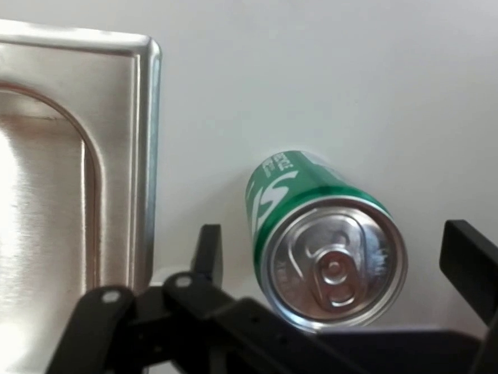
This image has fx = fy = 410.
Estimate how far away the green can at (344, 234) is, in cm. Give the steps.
Physical span ≈ 5.8 cm
Edge pixels: (253, 248), (396, 227)
Apparent span = √((396 − 253)² + (248 − 227)²) = 145 px
Depth = focal length × physical span / apparent span = 410 × 5.8 / 145 = 16.4 cm
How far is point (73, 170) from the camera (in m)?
0.25
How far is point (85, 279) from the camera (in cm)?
26.2
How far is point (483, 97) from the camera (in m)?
0.26
